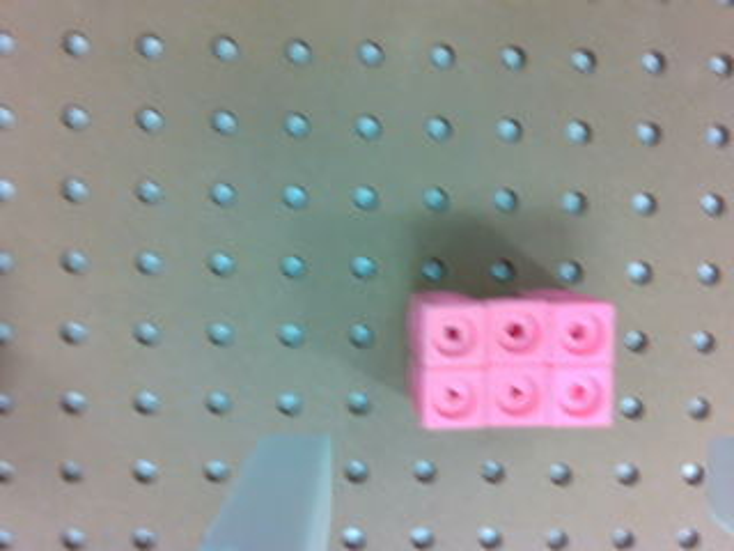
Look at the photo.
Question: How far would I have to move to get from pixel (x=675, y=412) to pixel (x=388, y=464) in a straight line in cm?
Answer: approx 10.8 cm

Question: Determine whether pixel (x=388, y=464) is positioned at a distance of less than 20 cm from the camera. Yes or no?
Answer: no

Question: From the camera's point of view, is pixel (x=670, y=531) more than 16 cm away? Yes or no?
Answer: yes

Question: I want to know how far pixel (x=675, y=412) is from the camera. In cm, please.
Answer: Depth: 26.2 cm.

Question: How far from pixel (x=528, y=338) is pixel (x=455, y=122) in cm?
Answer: Around 8.2 cm.

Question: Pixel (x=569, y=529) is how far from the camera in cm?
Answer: Close to 26.4 cm.

